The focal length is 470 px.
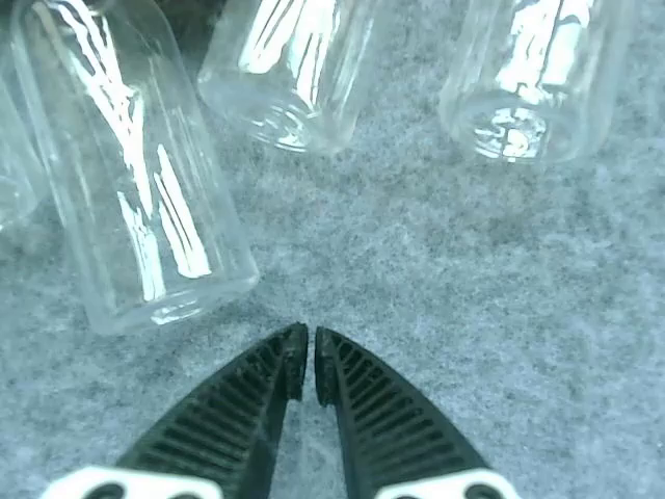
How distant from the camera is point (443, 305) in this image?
136 millimetres

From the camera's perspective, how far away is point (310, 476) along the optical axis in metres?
0.130

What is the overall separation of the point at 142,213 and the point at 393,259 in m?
0.078

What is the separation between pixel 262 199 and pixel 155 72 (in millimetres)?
55

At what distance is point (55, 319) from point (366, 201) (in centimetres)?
9.9

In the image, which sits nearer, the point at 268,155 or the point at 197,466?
the point at 197,466

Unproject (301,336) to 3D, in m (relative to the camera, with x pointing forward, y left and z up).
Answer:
(0.119, 0.011, -0.022)

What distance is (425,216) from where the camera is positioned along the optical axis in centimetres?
14.0

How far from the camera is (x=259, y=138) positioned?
14.6 centimetres

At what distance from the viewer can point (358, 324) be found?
0.447 feet

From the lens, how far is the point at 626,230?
0.448ft

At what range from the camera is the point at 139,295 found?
0.459 feet

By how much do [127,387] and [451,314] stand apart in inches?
3.78

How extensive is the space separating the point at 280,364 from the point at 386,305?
0.134 feet

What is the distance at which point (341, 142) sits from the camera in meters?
0.144

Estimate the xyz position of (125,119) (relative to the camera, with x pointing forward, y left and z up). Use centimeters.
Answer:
(14.7, 6.9, 4.1)

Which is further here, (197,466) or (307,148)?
(307,148)

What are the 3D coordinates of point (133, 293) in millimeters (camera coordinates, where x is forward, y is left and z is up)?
(140, 63, -13)

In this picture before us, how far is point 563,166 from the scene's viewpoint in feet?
0.460

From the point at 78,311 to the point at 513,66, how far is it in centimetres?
15.1

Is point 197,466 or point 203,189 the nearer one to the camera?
point 197,466
